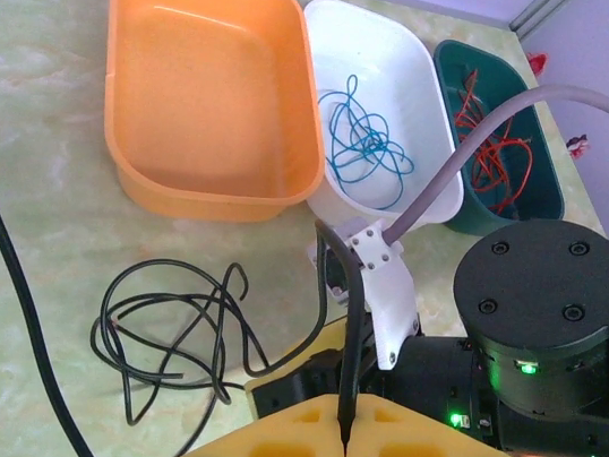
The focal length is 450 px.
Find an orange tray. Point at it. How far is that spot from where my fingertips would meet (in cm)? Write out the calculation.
Where the fingertips would meet: at (345, 390), depth ≈ 9.5 cm
Orange tray: at (213, 128), depth ≈ 40.4 cm
Ahead = object depth - fingertip depth = 40.4 - 9.5 = 30.9 cm
Right of the fingertips ≈ -11.7 cm
Down from the fingertips ≈ -14.2 cm
Distance = sqrt(ahead^2 + right^2 + down^2) = sqrt(30.9^2 + (-11.7)^2 + (-14.2)^2) = 36.0 cm
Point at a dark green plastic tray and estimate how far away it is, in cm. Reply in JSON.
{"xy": [457, 59], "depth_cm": 56.2}
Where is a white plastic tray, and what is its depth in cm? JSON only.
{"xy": [357, 42], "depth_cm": 50.6}
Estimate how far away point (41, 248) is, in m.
0.309
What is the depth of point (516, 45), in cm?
75.9
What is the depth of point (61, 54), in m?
0.363
